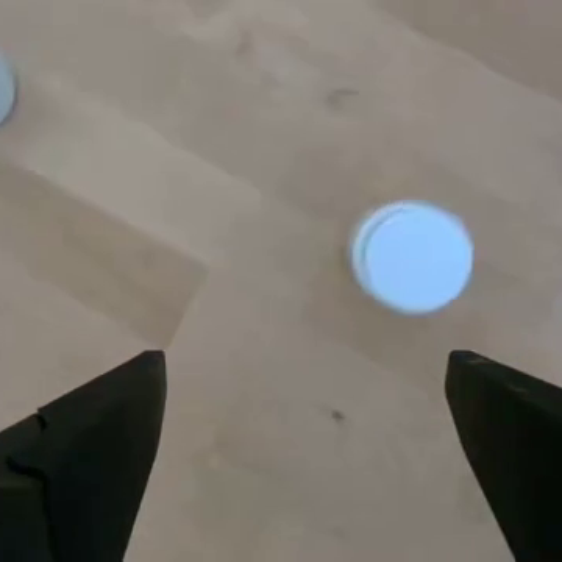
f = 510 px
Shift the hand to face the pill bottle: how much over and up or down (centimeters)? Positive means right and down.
[4.5, -0.1]
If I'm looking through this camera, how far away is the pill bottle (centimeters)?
17.9
